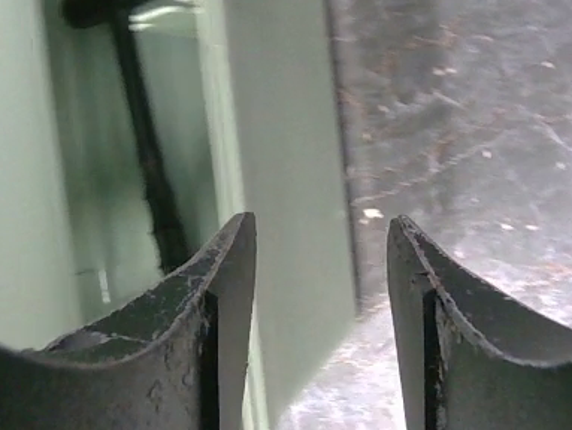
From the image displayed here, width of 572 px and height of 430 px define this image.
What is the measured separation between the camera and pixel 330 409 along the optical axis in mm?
318

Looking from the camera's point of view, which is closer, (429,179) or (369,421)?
(429,179)

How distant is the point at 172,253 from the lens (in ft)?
1.111

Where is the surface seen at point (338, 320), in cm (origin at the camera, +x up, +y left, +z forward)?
(-4.8, -2.4, 27.4)

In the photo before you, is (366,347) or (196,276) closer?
(196,276)

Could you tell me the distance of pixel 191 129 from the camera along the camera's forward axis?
0.337m

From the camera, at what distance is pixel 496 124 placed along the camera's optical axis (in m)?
0.246

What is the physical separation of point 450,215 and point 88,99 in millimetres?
240

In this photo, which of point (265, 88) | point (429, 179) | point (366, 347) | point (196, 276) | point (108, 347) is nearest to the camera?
point (108, 347)

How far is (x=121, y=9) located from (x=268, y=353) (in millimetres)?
224

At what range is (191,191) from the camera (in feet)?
1.131

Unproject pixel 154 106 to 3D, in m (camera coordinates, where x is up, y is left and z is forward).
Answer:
(0.064, 0.077, 0.345)

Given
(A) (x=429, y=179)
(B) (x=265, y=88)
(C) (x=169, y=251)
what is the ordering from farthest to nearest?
1. (C) (x=169, y=251)
2. (A) (x=429, y=179)
3. (B) (x=265, y=88)

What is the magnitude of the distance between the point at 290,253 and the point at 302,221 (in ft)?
0.057

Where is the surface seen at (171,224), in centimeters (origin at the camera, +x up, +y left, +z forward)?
(-0.5, 6.5, 33.8)

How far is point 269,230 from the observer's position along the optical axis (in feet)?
0.707

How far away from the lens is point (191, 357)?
7.8cm

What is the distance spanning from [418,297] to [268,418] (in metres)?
0.127

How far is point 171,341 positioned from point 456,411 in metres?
0.037

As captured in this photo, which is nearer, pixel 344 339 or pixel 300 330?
pixel 300 330

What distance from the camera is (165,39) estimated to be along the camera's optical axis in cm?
33.2

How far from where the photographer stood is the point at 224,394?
0.101m
